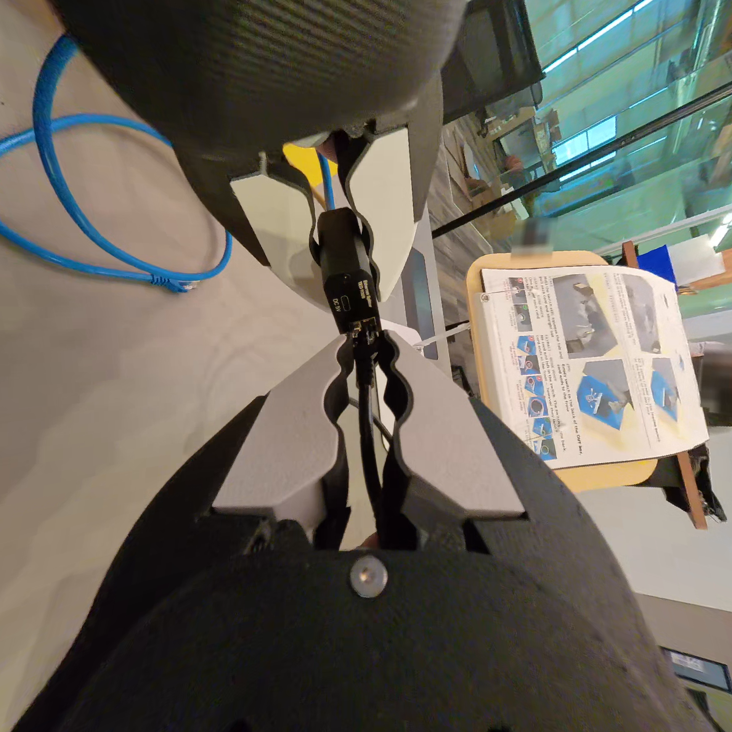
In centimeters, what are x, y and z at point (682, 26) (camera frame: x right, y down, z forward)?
(421.9, -453.4, 409.7)

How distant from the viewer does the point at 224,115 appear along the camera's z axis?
0.04m

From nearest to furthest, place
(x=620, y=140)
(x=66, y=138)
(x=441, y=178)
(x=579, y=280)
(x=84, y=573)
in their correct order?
1. (x=84, y=573)
2. (x=66, y=138)
3. (x=579, y=280)
4. (x=620, y=140)
5. (x=441, y=178)

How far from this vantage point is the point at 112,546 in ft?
0.70

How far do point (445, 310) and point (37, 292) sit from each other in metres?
2.58

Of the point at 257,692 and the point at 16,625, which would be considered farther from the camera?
the point at 16,625

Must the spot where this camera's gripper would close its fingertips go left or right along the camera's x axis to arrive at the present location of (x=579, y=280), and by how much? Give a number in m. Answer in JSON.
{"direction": "right", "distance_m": 0.318}

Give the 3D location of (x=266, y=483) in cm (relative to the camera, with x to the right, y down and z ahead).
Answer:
(-2.2, 2.6, 6.8)

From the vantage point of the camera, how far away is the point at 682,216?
3807 millimetres

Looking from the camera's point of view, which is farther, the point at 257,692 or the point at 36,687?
the point at 36,687

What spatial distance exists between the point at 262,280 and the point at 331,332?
0.12 meters

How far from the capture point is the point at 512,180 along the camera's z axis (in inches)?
178.11

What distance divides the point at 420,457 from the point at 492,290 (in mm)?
419

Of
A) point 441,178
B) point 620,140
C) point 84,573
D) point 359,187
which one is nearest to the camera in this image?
point 359,187

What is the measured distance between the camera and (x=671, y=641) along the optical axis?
345.1 cm

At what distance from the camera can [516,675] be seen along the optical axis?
4.0cm

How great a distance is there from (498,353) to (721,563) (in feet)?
15.66

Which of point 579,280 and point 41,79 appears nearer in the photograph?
point 41,79

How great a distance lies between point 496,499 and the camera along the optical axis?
0.216 ft

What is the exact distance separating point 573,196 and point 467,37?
4.91m

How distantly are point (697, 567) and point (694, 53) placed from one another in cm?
623.7

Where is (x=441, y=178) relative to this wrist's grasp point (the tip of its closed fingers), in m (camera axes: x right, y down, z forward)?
(0.763, -1.879, 2.944)

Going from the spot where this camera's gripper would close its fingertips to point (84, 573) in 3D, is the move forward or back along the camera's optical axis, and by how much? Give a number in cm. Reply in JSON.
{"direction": "forward", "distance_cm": 4.9}

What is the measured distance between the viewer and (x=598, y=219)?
4.54 meters

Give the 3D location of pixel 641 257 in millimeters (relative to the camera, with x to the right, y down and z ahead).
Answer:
(1239, -488, 1381)

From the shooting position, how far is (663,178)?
4025mm

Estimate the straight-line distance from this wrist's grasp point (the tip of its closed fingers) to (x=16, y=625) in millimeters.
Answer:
261
